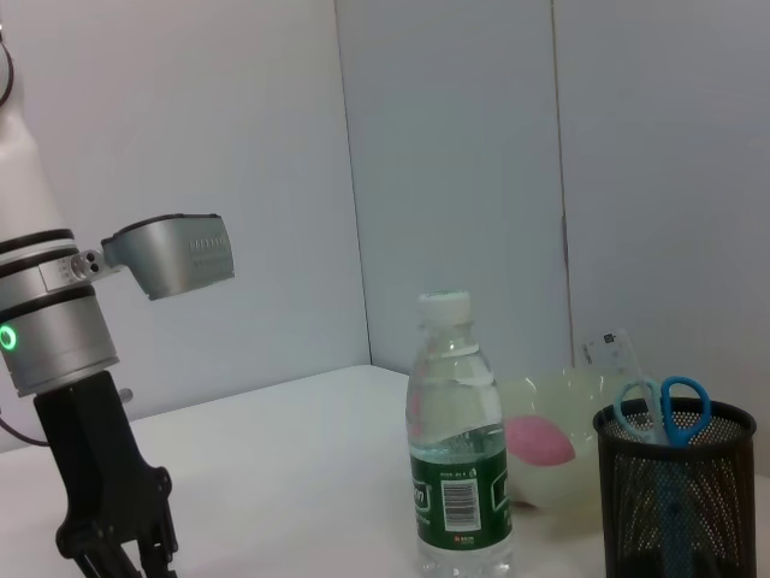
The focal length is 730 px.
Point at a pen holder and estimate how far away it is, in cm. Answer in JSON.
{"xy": [673, 494], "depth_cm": 37.3}
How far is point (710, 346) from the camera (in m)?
0.574
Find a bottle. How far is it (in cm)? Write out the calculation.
Position in the image: (457, 446)
Edge pixels: (408, 440), (503, 432)
Span in the image = sqrt((503 - 408)^2 + (440 - 432)^2) = 95 px
Real span: about 5.7 cm
Distance = focal length * real span / span in the image = 730 * 5.7 / 95 = 43.8 cm
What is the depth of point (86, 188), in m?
0.818
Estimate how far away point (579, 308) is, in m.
0.682
